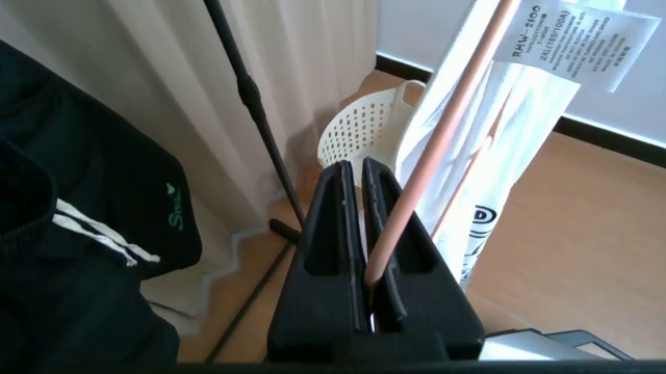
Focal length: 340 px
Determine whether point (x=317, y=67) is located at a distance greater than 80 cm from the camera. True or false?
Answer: True.
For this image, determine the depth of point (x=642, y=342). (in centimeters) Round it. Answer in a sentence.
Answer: The range from the camera to point (x=642, y=342) is 97 cm.
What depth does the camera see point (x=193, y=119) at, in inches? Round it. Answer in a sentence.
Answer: The camera sees point (x=193, y=119) at a depth of 33 in.
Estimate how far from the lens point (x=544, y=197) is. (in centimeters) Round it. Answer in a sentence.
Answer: Measured from the camera, point (x=544, y=197) is 127 cm away.
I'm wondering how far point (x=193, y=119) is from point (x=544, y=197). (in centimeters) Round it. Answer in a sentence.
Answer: The distance separating point (x=544, y=197) and point (x=193, y=119) is roughly 125 cm.
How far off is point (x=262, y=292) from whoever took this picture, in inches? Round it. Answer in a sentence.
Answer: Point (x=262, y=292) has a depth from the camera of 48 in.
